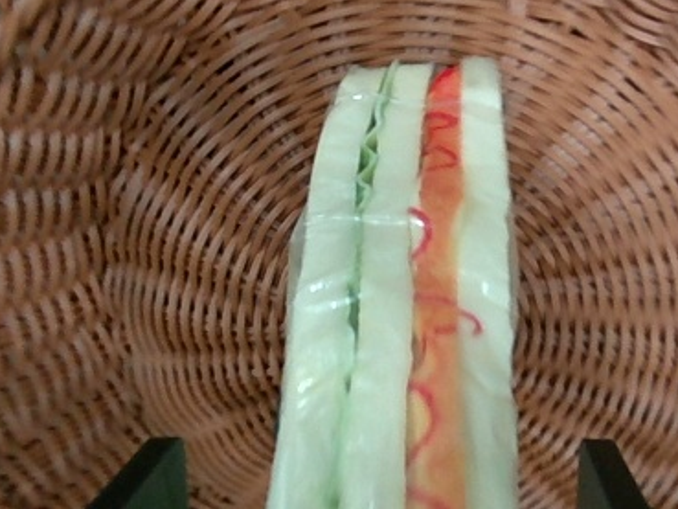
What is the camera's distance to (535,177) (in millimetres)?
217

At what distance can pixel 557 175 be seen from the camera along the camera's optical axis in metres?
0.216

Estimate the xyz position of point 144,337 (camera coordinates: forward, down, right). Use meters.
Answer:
(0.258, 0.028, -0.066)

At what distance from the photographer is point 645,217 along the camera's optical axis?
0.214 m

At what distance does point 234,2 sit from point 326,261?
0.317 feet

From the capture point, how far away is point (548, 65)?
0.678 feet

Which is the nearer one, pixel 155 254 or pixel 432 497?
pixel 432 497

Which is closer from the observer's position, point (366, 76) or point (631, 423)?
point (366, 76)

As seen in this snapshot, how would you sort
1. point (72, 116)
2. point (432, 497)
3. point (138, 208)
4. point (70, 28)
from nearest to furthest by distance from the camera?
point (432, 497)
point (70, 28)
point (72, 116)
point (138, 208)

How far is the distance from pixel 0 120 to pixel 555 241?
16.5 cm

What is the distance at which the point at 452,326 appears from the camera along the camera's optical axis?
0.155 meters

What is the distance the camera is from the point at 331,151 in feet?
0.616

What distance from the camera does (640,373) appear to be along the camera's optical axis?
230mm

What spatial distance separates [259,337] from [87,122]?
8.7cm

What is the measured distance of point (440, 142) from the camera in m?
0.180

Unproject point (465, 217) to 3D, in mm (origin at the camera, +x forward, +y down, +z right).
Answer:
(168, -9, 30)

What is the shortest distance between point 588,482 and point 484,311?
0.140ft

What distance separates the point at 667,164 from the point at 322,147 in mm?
108

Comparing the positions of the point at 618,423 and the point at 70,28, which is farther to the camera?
the point at 618,423

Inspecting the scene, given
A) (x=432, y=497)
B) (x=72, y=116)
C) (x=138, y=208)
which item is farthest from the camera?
(x=138, y=208)

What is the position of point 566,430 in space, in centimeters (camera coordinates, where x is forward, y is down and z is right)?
(24.0, 6.1, 7.9)

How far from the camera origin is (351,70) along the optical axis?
0.213 meters

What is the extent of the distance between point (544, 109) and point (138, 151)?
13.1 cm
